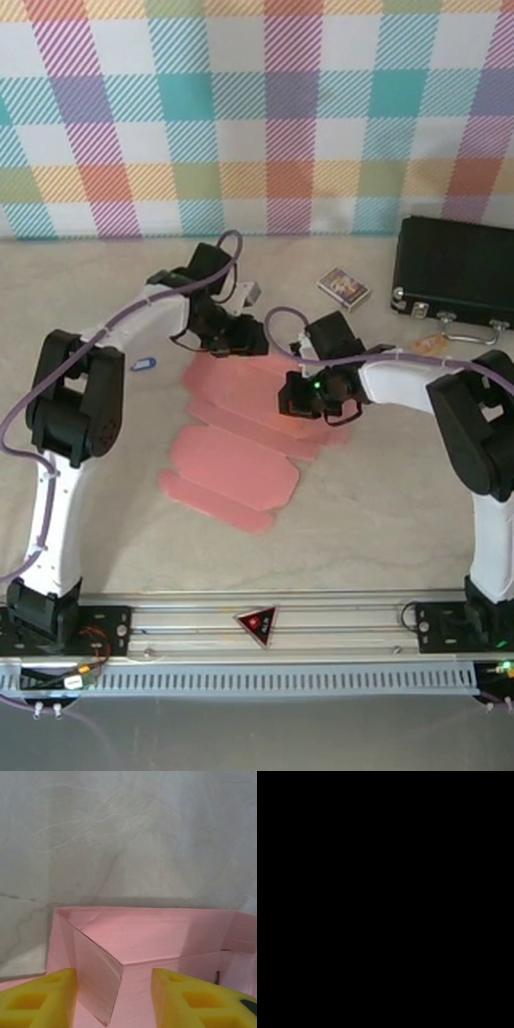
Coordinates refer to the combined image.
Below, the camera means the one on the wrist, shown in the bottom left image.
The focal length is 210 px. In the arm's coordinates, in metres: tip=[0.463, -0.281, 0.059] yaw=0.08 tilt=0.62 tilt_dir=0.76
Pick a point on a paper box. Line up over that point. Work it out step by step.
Paper box: at (168, 937)
Spot straight below the gripper: (85, 957)
Error right in the image ≈ 0.060 m
Error up in the image ≈ 0.005 m
Image right, in the arm's axes = (cos(yaw), sin(yaw)) = (cos(0.08), sin(0.08)) = (0.997, 0.080)
Image up, in the arm's axes = (-sin(yaw), cos(yaw)) = (-0.080, 0.997)
Move = error right × image right + error up × image up = 0.060 × (0.997, 0.080) + 0.005 × (-0.080, 0.997) = (0.059, 0.010) m
New position = tip + move = (0.463, -0.281) + (0.059, 0.010) = (0.522, -0.271) m
Distance to move = √(0.059² + 0.010²) = 0.060 m
Lined up already (within 0.02 m)? 0.060 ≥ 0.02, so no
